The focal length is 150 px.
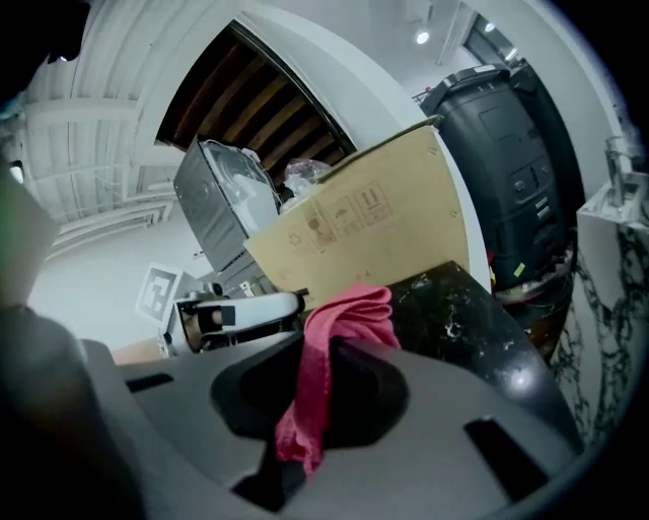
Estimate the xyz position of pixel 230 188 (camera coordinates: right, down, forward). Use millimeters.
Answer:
(-503, -407, 781)

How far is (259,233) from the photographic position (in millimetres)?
373

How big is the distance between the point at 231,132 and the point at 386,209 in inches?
73.88

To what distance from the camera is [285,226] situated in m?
0.335

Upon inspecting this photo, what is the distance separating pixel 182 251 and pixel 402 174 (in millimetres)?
2829

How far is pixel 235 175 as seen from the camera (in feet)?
2.741

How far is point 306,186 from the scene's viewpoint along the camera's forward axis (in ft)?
1.423

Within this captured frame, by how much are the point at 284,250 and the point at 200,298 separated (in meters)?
0.248

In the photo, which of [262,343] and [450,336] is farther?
[450,336]

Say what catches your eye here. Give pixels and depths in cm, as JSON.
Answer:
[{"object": "cloth", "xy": [339, 320], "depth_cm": 10.6}]

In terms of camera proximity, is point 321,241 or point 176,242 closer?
point 321,241

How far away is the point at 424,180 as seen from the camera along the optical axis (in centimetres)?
21.7

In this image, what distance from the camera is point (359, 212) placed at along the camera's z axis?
0.272 meters

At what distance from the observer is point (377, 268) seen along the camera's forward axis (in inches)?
12.45

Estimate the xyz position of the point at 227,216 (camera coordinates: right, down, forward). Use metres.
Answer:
(-0.495, -0.230, 0.767)

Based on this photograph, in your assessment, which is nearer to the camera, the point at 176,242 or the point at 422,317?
the point at 422,317

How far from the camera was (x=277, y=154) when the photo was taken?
1621 millimetres

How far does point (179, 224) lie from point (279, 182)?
5.984ft
